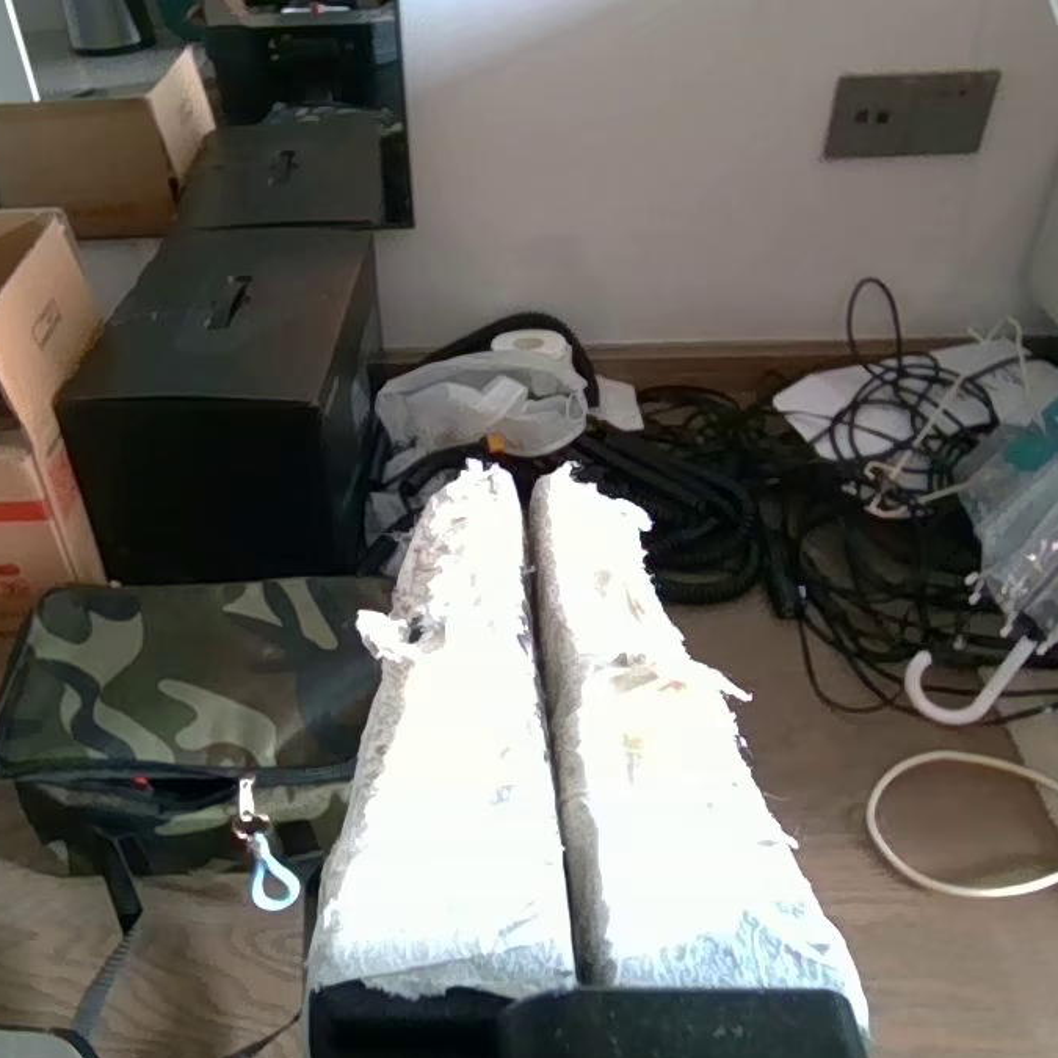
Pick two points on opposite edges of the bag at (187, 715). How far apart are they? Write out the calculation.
Physical span: about 22.9 cm
Endpoints: (183, 586), (193, 869)
Apparent span = sqrt((193 - 183)^2 + (869 - 586)^2) = 283 px
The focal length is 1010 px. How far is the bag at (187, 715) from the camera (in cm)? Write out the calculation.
Distance = focal length * physical span / apparent span = 1010 * 22.9 / 283 = 81.7 cm
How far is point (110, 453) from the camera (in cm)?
98.5
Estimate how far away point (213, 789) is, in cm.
74.9
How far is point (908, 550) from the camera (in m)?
1.098
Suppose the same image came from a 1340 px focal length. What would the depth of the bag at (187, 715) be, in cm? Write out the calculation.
Distance = focal length * physical span / apparent span = 1340 * 22.9 / 283 = 108.4 cm
